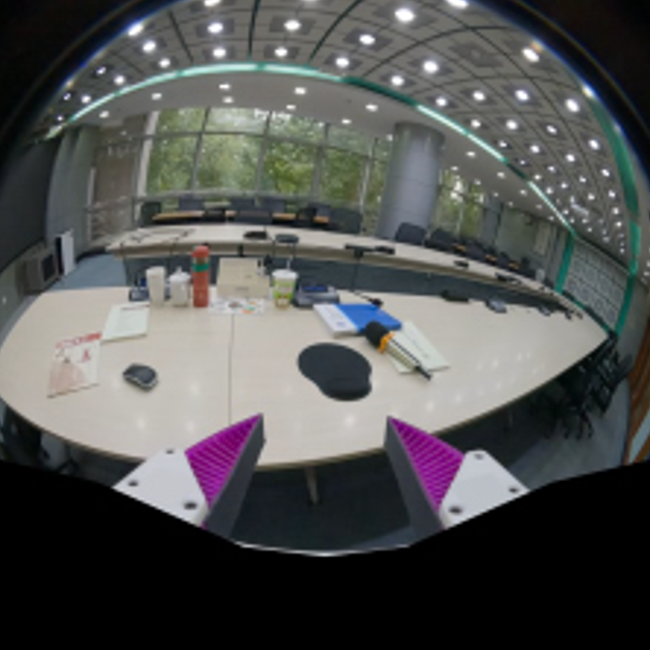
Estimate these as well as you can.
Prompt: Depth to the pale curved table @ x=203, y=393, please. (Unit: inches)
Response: I'd estimate 20.9 inches.

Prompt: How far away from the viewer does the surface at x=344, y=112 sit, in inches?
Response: Around 143.1 inches.

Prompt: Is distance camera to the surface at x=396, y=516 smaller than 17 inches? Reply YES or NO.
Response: NO.

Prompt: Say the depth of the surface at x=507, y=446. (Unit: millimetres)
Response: Looks like 1354 millimetres.

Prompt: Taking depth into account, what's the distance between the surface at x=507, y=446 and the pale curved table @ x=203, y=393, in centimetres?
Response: I'd say 197.5 centimetres.

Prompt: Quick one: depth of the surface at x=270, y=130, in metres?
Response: 4.225 metres from the camera.

